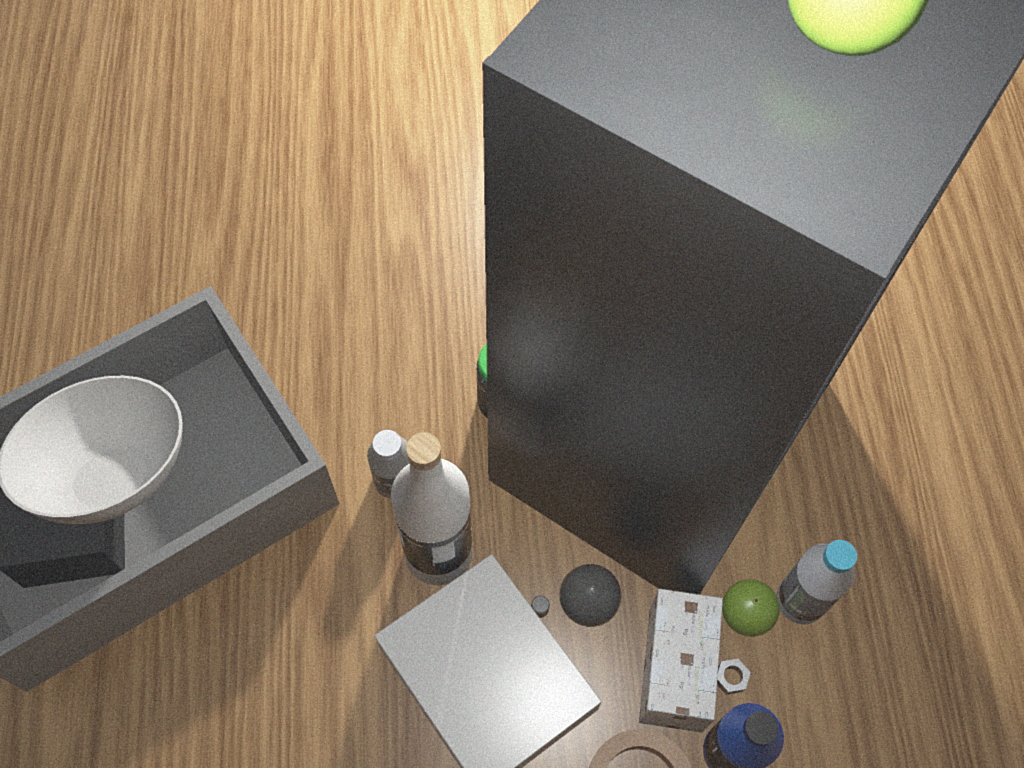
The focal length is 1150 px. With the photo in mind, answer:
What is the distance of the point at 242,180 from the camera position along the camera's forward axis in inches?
59.04

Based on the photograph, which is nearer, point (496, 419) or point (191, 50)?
point (496, 419)

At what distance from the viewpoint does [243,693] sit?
3.972 ft

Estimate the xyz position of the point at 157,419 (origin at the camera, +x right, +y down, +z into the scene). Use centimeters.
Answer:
(-38.2, 3.8, 123.5)

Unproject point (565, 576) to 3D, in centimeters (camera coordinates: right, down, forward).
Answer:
(5.8, 20.7, 123.1)

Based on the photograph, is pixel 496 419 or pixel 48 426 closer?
pixel 496 419

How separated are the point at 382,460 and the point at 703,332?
533 millimetres

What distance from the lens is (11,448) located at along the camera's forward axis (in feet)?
3.90

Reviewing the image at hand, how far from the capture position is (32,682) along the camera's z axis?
119.7 cm

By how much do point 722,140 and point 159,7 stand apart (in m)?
1.21

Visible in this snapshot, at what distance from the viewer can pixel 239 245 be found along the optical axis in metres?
1.46

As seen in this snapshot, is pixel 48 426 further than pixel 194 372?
No

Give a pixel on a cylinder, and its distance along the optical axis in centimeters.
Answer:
[540, 606], 123.5 centimeters

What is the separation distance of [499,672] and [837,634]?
37.4cm

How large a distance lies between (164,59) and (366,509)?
0.73m

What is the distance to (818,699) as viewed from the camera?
1.22 m

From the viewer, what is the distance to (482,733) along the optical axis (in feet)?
3.77

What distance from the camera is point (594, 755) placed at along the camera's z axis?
1.17 m
